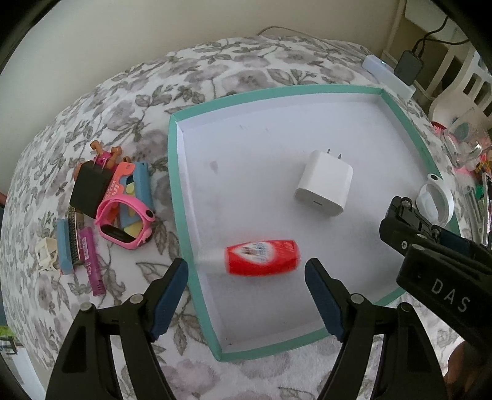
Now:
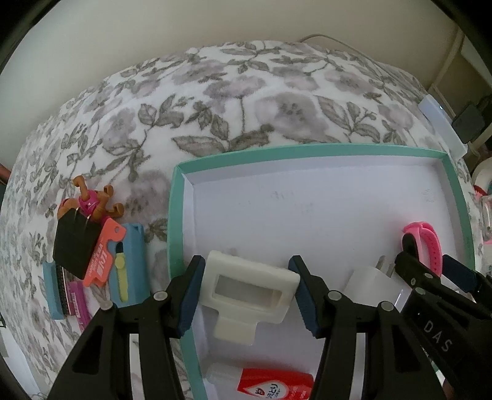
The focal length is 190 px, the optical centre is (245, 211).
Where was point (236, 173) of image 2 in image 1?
[211, 118]
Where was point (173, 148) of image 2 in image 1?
[167, 115]
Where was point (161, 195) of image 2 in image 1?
[160, 144]
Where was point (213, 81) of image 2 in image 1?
[190, 72]
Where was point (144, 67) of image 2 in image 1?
[132, 71]
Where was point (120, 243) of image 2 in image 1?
[130, 176]
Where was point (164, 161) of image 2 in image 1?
[160, 123]
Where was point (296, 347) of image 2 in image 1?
[275, 230]
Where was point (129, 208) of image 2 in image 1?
[136, 158]
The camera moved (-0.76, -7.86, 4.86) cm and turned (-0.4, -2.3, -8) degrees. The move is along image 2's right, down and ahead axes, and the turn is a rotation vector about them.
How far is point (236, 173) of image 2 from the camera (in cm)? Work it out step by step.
Same point in image 1: (211, 118)
Lens distortion: too large to triangulate
Depth ≈ 14.0 cm
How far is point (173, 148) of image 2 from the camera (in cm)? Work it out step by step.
Same point in image 1: (167, 115)
Lens distortion: too large to triangulate
Depth ≈ 16.2 cm
